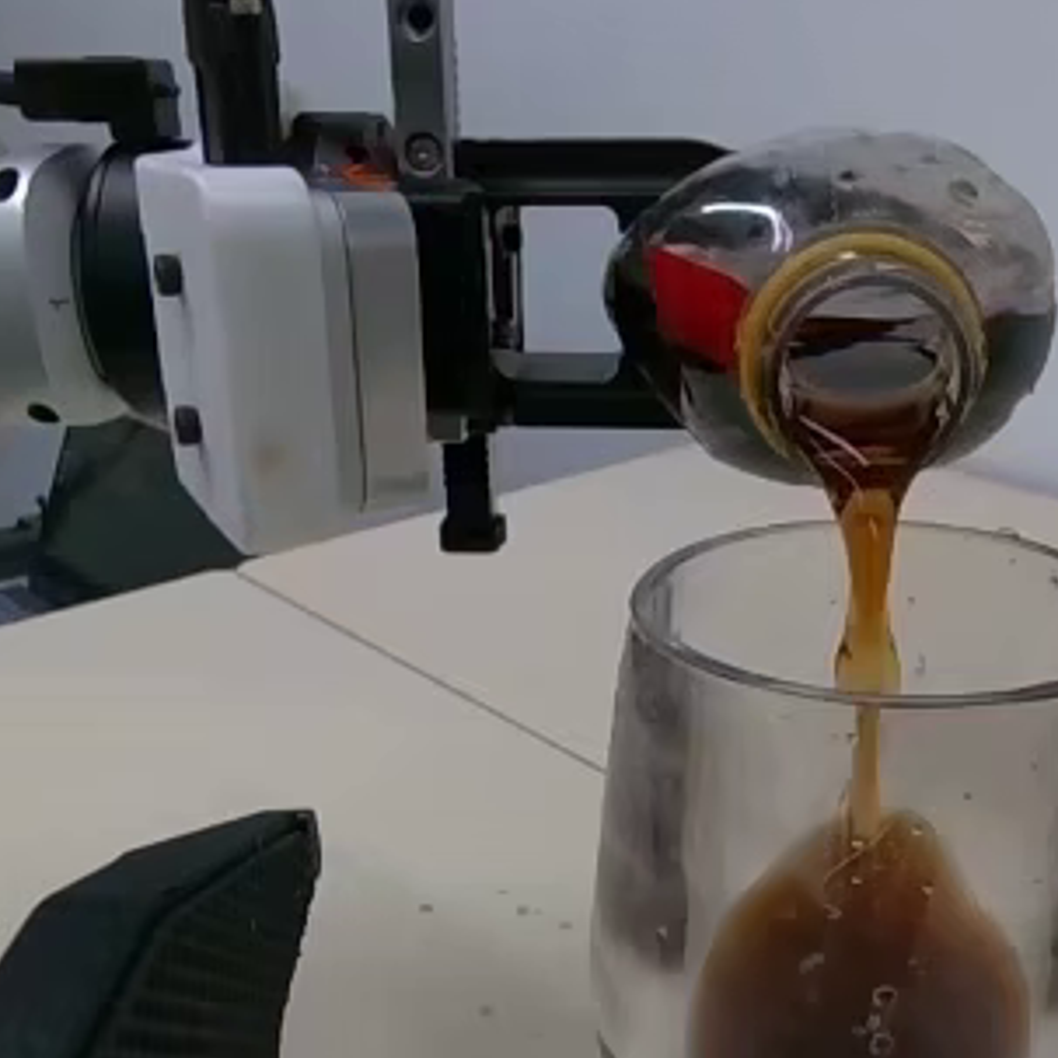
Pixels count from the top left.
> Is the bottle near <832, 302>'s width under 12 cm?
Yes
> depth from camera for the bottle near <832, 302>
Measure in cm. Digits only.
16.1
